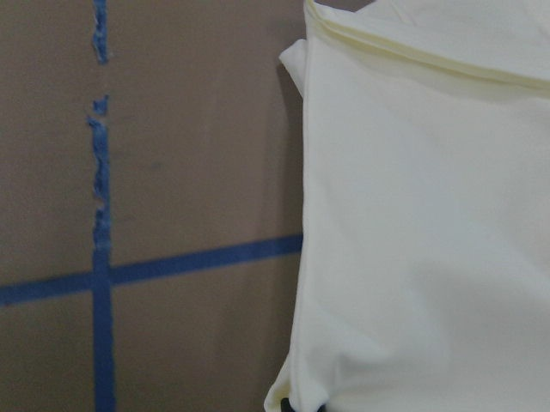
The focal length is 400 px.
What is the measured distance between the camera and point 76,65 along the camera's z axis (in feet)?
0.83

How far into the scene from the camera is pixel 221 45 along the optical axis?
0.26 metres

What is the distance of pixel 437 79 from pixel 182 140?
0.16m

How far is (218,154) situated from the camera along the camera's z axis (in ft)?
0.76

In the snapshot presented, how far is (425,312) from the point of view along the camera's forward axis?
18.8 centimetres

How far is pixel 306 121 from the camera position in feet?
0.72

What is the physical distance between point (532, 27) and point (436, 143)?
13.4 cm

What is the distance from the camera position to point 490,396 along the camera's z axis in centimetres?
18.6

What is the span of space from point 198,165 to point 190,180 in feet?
0.03

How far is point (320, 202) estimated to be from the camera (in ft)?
0.65

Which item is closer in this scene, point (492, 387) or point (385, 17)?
point (492, 387)

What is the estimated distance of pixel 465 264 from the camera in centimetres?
19.4

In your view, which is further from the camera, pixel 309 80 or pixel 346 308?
pixel 309 80

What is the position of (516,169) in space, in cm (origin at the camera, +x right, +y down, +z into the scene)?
(13.9, -2.2, 22.9)

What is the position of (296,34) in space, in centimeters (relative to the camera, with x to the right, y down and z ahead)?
(1.4, -11.6, 26.8)

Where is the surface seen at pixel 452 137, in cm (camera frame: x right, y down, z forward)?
(10.3, -4.1, 23.3)

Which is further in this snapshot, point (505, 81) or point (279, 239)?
point (505, 81)

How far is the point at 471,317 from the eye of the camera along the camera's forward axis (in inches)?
7.56

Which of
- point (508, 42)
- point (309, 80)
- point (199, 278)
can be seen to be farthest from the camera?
point (508, 42)

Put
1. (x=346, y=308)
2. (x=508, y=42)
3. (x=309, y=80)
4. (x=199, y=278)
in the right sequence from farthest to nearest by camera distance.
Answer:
(x=508, y=42) → (x=309, y=80) → (x=199, y=278) → (x=346, y=308)

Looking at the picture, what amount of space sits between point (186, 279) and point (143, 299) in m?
0.02

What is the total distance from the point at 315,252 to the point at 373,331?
0.142 feet

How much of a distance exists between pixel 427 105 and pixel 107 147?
19.0cm
